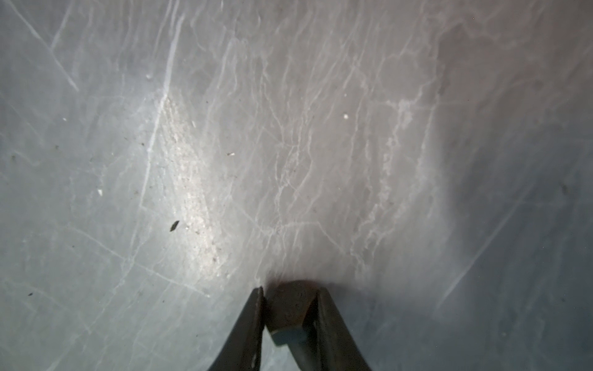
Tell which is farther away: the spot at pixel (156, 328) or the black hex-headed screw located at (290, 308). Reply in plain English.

the spot at pixel (156, 328)

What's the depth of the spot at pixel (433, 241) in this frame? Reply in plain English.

3.6 in or so.

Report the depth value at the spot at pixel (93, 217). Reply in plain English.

I'd say 4.1 in.

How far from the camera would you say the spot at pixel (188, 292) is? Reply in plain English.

Approximately 4.1 in.

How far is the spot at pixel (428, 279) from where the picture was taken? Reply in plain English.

It's roughly 3.7 in from the lens.

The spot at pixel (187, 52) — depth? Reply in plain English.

About 3.6 in.

